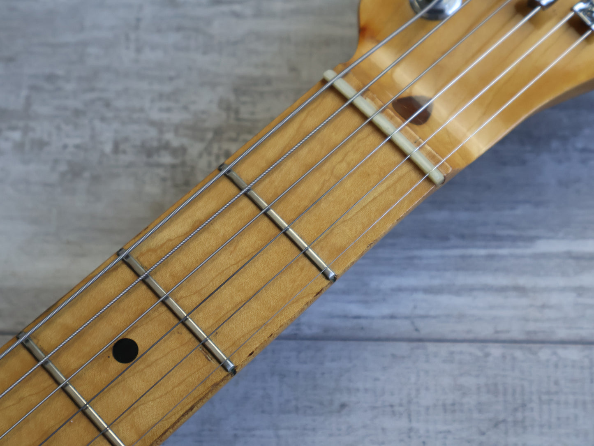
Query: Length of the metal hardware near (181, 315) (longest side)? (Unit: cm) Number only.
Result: 4.4
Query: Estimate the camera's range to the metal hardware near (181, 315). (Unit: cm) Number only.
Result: 17.6
